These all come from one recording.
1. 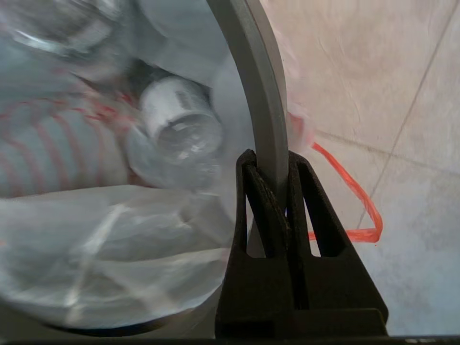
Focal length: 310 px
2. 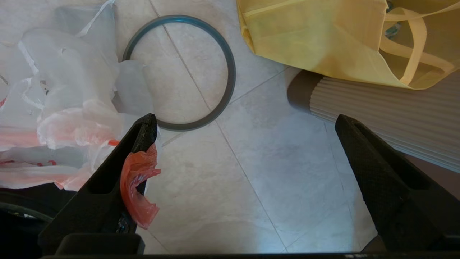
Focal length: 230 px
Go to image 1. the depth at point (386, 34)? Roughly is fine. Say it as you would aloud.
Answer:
thirty-nine centimetres
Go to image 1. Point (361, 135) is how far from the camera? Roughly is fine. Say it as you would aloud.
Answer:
forty-three centimetres
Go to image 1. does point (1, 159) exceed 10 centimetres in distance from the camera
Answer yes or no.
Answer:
yes
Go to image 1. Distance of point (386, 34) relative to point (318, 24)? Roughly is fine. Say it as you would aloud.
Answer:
nine centimetres
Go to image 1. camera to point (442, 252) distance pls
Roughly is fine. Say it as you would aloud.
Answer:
forty-nine centimetres
